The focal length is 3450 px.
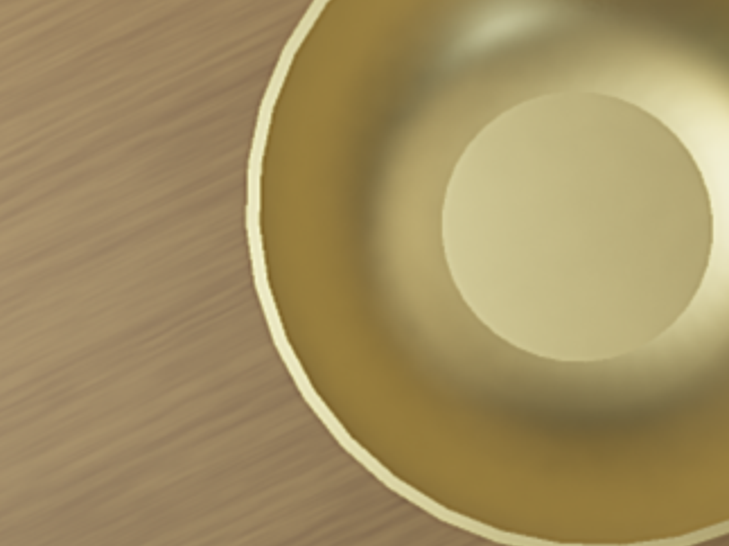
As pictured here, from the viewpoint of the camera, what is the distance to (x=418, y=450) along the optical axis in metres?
0.918

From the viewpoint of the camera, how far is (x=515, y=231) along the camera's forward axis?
3.119 ft

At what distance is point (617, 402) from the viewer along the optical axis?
94.6 cm

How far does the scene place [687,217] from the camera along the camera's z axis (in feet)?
3.127

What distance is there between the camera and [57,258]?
0.949 meters

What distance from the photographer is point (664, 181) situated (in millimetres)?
954

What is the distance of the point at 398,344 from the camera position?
0.938 metres

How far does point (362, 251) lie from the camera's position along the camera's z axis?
94.0 centimetres
